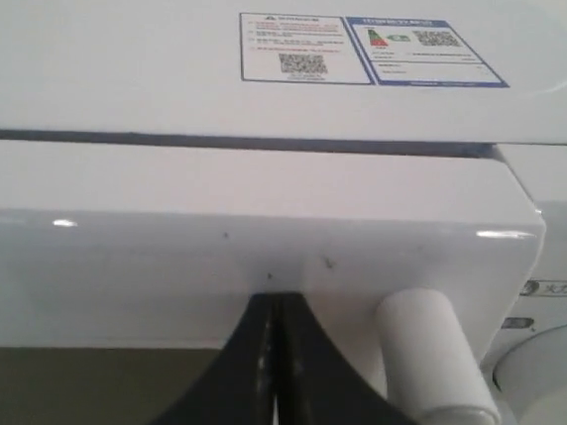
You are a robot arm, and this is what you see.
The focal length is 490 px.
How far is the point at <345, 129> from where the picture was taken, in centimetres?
14.4
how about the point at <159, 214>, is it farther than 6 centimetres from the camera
yep
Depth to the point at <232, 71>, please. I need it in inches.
6.5
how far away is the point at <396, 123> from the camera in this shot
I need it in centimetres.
14.8
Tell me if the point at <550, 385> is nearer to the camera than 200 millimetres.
yep
